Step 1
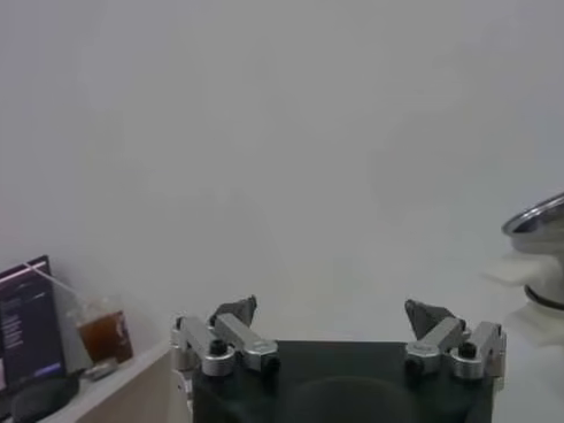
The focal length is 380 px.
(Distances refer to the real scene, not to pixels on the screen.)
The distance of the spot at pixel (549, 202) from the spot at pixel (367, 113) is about 0.35 metres.
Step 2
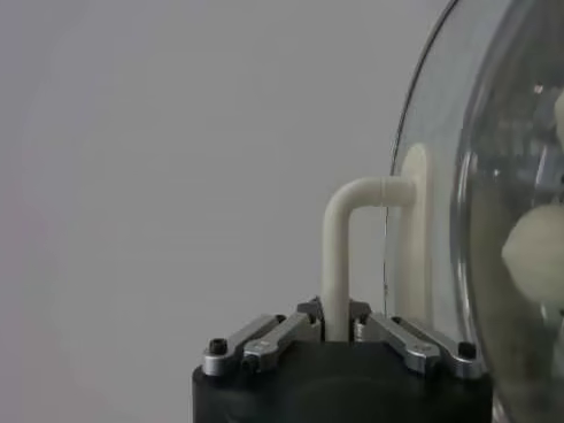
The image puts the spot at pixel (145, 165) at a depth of 0.53 metres.
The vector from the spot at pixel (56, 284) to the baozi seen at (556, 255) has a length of 0.54 metres.
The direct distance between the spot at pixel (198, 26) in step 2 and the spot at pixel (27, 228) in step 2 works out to 0.36 metres.
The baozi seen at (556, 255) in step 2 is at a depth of 0.24 metres.
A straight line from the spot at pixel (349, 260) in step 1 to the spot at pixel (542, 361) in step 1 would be 0.34 metres long.
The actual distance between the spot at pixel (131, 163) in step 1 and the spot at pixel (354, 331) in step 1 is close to 0.54 metres.
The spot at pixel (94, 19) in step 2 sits 0.57 metres from the camera.
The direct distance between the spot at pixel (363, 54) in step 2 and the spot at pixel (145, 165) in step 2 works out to 0.35 metres.
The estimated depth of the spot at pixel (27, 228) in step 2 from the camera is 0.52 metres.
